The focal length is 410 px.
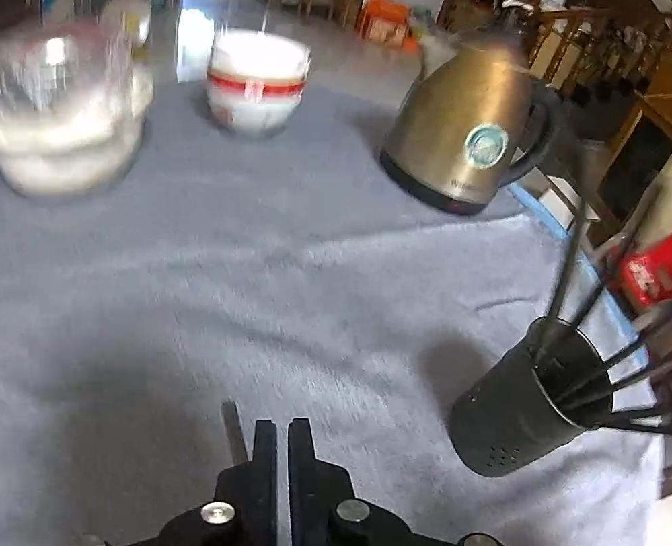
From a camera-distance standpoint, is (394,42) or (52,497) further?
(394,42)

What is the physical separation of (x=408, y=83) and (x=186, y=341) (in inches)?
119.04

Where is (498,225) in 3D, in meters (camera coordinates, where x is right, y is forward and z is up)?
(0.207, 0.498, 0.064)

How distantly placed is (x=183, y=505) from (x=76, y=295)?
17.5 centimetres

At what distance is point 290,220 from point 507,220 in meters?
0.299

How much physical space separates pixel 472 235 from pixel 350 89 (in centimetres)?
222.4

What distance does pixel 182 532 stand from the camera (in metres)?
0.065

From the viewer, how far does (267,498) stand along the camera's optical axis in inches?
3.22

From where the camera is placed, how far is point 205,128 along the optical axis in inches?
18.39

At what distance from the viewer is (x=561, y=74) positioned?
2.660 m

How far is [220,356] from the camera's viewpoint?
0.268 meters

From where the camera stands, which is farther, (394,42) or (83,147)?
(394,42)

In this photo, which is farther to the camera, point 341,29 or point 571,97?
point 341,29

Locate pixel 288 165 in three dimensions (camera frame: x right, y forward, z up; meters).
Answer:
(-0.050, 0.452, 0.121)

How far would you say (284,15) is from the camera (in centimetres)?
362.4

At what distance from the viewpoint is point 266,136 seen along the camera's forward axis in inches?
19.04

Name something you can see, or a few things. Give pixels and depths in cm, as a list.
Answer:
- white pot [61, 133]: 26.6 cm
- thin dark utensil [233, 425]: 23.8 cm
- dark utensil holder [520, 405]: 21.4 cm
- gold kettle [468, 133]: 40.6 cm

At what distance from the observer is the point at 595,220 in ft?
5.723
